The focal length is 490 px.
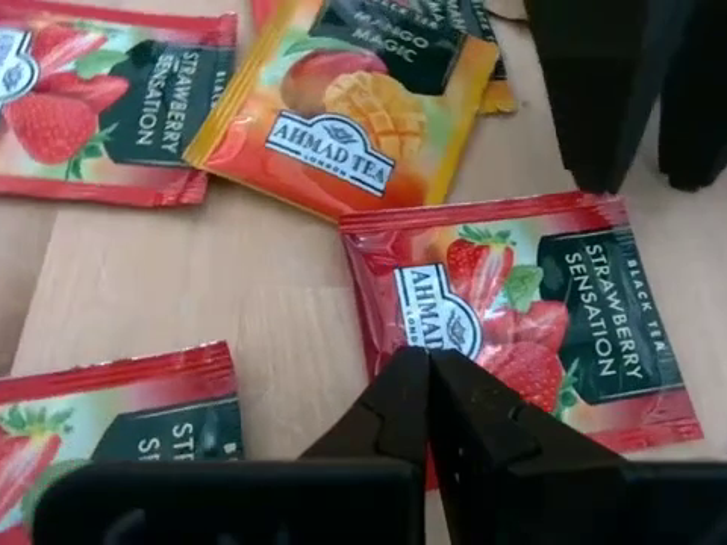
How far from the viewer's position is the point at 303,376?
3.94 inches

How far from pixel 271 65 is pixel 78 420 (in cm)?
9.0

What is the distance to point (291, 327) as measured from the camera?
0.103 metres

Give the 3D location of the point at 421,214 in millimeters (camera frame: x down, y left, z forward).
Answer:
(-13, -13, 109)

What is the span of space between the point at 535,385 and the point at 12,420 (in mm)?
97

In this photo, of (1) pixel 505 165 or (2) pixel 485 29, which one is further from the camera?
(2) pixel 485 29

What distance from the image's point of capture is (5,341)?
3.81 inches

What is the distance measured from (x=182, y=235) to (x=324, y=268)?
3.2cm

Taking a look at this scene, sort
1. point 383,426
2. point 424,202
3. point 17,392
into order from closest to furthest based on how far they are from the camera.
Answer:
point 383,426 → point 17,392 → point 424,202

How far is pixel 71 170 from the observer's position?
0.110 m

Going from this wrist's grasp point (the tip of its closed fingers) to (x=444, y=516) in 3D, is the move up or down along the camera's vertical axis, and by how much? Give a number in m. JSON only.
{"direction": "down", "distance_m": 0.026}

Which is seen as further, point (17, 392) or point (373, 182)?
point (373, 182)

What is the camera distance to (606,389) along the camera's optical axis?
0.099 m

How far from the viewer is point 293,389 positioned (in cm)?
9.9

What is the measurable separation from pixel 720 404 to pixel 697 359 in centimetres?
1.0

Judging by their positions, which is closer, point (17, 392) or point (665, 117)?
point (17, 392)

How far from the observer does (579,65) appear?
10.4 centimetres

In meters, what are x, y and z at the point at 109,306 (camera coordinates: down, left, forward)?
(0.007, 0.052, 0.101)

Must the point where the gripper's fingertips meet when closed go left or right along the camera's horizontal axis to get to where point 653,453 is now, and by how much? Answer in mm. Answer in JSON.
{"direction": "right", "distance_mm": 45}

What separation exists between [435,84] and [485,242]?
0.046 m

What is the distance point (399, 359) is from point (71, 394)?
6.0 centimetres

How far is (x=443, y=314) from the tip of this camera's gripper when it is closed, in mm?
13

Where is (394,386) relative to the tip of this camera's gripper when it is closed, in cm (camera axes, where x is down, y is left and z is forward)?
(0.0, 0.8, -2.8)

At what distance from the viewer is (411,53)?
0.423 feet

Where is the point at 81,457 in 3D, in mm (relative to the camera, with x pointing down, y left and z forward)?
(32, 49, 86)

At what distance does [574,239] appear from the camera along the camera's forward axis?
11.0 centimetres

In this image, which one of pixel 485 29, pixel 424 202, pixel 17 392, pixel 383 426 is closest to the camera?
pixel 383 426
